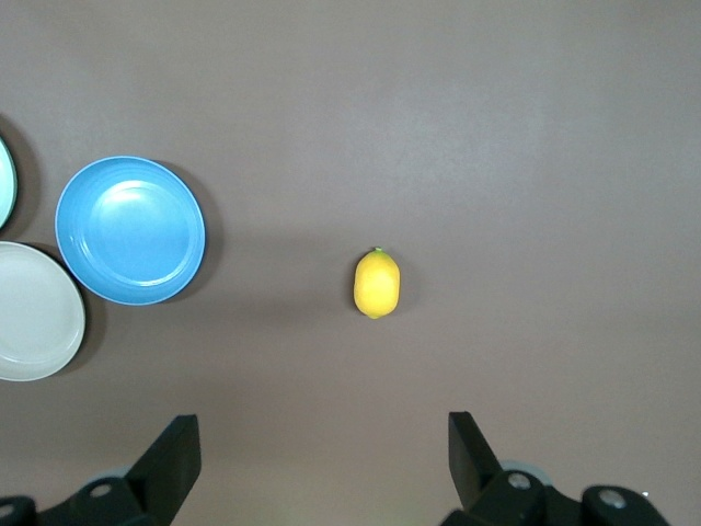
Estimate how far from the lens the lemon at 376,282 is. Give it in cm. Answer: Roughly 52.3cm from the viewpoint.
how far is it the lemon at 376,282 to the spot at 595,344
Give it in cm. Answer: The distance is about 33.7cm.
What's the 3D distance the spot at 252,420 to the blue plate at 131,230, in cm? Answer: That's roughly 32.1cm.
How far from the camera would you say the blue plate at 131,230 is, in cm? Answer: I'd estimate 57.5cm.
